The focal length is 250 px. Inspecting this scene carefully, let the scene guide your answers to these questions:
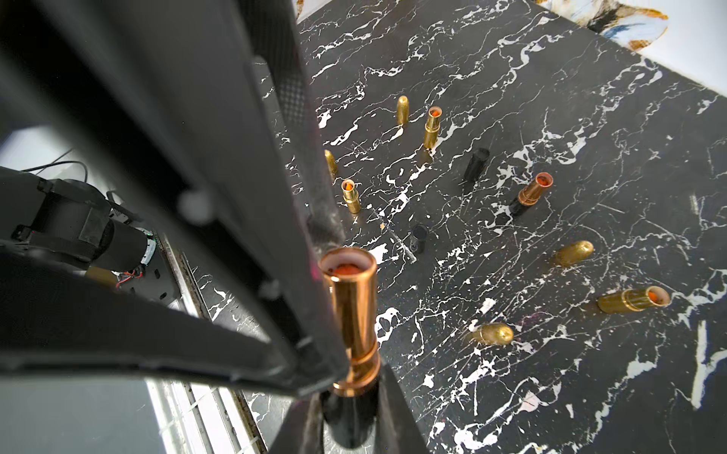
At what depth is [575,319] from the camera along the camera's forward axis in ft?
0.90

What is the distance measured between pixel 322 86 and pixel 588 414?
53.5cm

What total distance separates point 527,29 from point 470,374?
1.660 feet

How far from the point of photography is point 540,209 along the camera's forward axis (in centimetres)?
32.1

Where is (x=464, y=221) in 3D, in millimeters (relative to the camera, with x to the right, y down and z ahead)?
(146, -10, 331)

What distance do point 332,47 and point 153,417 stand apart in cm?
60.1

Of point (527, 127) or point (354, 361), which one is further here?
point (527, 127)

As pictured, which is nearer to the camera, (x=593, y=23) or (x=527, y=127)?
(x=527, y=127)

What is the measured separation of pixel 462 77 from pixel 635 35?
0.854ft

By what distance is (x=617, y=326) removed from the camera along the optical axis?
26.8 cm

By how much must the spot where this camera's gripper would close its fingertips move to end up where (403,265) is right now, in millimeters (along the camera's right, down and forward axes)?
(64, -8, 230)

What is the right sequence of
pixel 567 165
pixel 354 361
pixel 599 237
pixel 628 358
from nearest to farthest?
1. pixel 354 361
2. pixel 628 358
3. pixel 599 237
4. pixel 567 165

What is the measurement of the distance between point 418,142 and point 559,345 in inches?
11.38

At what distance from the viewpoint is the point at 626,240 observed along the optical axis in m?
0.29

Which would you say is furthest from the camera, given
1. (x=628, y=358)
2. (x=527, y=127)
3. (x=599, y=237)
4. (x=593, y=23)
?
(x=593, y=23)

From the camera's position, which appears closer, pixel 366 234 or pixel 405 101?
pixel 366 234

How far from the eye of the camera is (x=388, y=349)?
295 millimetres

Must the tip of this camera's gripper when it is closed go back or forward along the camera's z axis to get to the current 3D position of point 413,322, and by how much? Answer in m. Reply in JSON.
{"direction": "forward", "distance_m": 0.205}

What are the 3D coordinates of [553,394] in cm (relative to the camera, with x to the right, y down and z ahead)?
(20.4, 15.5, 25.7)

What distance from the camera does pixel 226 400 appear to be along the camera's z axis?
305 millimetres

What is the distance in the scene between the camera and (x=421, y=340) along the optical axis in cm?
29.3

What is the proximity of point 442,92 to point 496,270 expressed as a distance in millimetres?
272

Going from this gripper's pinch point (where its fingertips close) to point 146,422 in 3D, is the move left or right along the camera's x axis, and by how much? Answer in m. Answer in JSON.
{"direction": "left", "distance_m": 0.253}

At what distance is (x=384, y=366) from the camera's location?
0.08 m

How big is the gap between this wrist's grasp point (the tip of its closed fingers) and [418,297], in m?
0.23

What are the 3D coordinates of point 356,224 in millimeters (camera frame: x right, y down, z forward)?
(5, -6, 354)

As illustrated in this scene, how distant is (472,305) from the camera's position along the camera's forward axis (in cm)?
29.6
